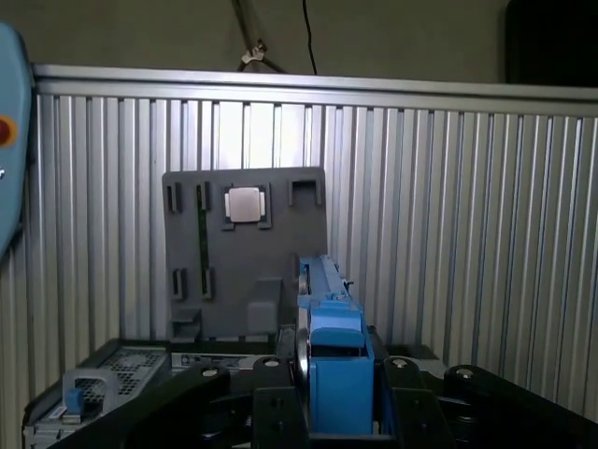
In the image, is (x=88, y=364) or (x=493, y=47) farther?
(x=493, y=47)

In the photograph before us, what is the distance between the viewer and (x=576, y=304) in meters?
0.504

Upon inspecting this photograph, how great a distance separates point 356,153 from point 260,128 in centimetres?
12.7

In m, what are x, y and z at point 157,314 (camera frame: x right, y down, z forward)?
(-0.187, 0.113, 0.485)

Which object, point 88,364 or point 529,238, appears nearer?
point 88,364

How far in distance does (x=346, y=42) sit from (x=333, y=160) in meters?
0.918

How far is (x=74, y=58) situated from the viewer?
120.1 cm

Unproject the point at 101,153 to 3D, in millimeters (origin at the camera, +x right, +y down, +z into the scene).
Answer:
(-252, -96, 465)

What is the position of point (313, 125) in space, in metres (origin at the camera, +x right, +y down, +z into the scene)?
(0.018, -0.132, 0.471)

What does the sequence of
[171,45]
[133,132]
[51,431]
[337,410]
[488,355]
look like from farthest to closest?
[171,45], [488,355], [133,132], [51,431], [337,410]

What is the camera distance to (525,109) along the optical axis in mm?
481

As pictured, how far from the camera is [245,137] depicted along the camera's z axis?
0.469 metres

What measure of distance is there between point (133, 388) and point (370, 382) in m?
0.351

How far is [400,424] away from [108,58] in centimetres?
142.4

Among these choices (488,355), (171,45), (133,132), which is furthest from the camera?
(171,45)

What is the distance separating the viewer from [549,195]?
49.1cm

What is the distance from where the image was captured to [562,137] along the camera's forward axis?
1.600 feet

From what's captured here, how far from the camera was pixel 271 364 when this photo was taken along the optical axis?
4.54 inches

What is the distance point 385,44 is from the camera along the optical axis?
1.223 m

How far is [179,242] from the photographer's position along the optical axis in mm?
471

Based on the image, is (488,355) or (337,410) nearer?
(337,410)

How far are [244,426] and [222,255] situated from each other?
0.376 metres

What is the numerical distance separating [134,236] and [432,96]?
42.7 cm
